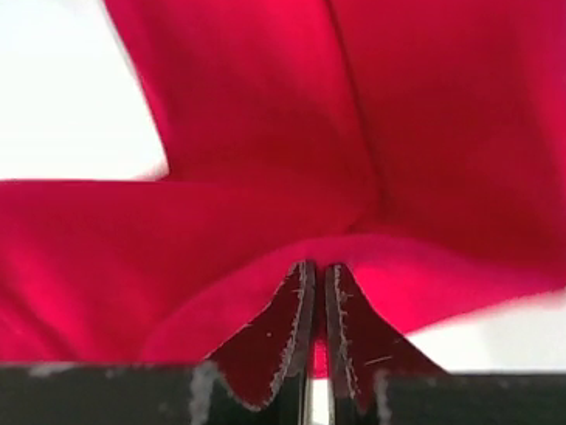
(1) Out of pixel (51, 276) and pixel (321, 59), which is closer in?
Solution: pixel (51, 276)
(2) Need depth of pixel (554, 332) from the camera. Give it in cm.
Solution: 27.6
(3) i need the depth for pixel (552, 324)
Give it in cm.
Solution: 27.4
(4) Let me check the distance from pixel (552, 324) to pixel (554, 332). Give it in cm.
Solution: 0.5
